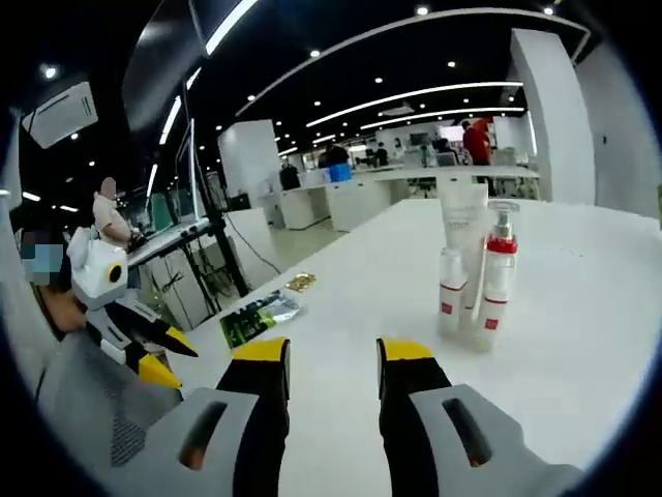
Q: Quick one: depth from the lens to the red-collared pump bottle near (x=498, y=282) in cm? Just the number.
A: 16.6
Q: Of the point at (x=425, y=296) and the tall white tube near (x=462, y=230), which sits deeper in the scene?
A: point at (x=425, y=296)
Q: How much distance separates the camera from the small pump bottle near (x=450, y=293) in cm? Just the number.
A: 21.4
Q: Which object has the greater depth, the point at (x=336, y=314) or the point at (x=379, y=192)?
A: point at (x=379, y=192)
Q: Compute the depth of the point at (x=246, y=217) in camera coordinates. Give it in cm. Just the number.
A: 192.3
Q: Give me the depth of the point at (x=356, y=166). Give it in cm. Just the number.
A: 550.2
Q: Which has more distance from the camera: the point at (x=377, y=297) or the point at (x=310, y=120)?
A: point at (x=310, y=120)
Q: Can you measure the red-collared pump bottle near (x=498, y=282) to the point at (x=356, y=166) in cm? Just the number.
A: 574.9
